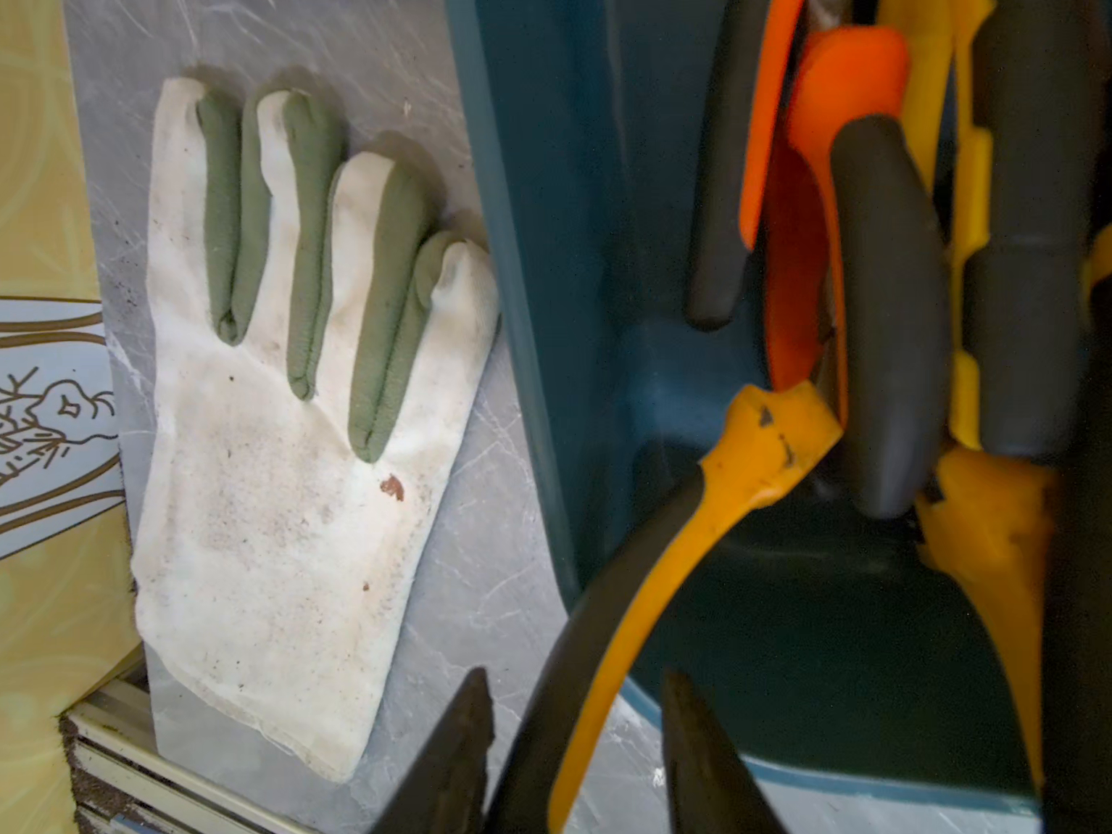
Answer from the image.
The dark teal storage box at column 883, row 693 is the goal; which way does the long green-striped glove move relative to the camera: farther or closer?
closer

Looking at this image, is the dark teal storage box at column 883, row 693 placed to the right or the left of the long green-striped glove?
right

To reach the dark teal storage box at column 883, row 693 in this image, which way should the long green-striped glove go vertically?
down

